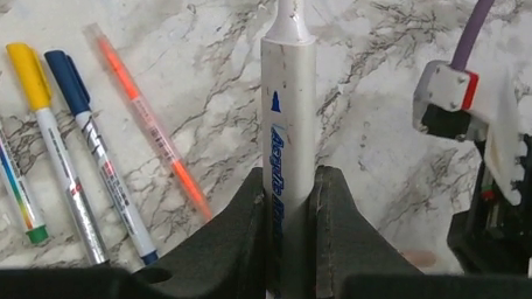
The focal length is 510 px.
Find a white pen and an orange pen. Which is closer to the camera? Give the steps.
White pen: pixel (288, 40), depth ≈ 10.8 cm
Orange pen: pixel (148, 120), depth ≈ 32.4 cm
Depths: 10.8 < 32.4
Closer: white pen
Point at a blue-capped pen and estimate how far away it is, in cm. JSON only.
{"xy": [58, 60], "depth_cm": 30.4}
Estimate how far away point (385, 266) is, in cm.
7.9
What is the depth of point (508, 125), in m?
0.266
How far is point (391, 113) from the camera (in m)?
0.439
